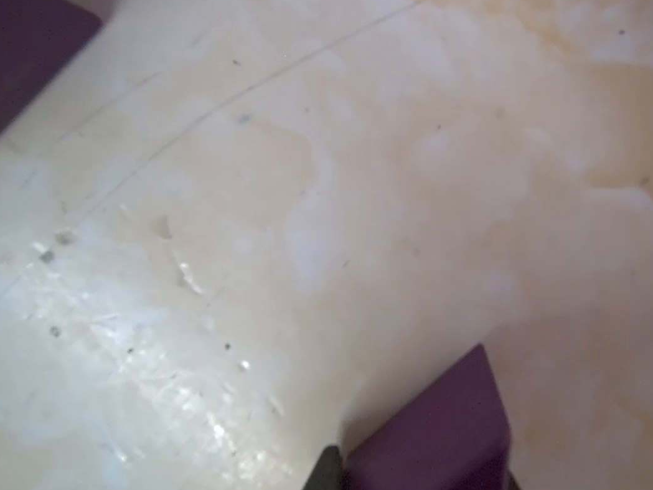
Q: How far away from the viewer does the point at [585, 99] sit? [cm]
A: About 8.2 cm
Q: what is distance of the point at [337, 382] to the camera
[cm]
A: About 9.7 cm
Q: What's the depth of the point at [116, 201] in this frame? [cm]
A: About 9.6 cm
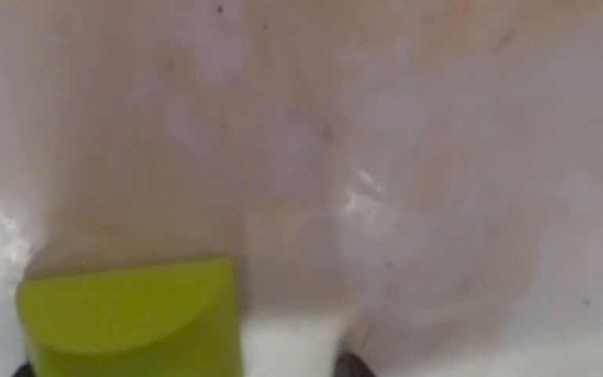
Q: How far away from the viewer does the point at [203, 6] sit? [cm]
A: About 6.9 cm
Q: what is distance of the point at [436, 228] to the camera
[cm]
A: About 9.6 cm
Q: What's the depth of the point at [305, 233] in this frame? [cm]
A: About 9.1 cm
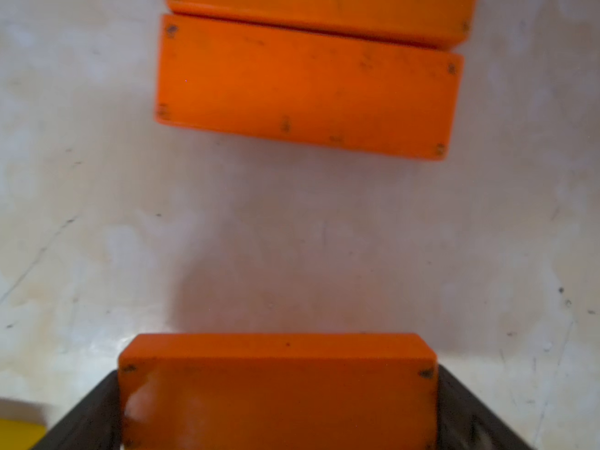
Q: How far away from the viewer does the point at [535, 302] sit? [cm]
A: About 13.0 cm
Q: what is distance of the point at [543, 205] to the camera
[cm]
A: About 12.4 cm
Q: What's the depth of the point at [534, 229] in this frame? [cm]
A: About 12.5 cm
